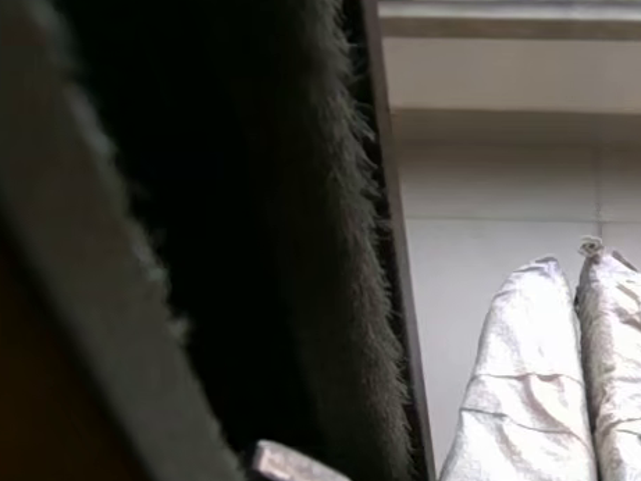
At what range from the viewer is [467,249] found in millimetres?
1618

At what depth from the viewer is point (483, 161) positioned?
5.821 ft

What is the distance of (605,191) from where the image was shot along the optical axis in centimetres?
166.9

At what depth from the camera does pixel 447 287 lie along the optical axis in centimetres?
153.0

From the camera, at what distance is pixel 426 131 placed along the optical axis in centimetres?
184.2

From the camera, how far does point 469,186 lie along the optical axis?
5.692ft
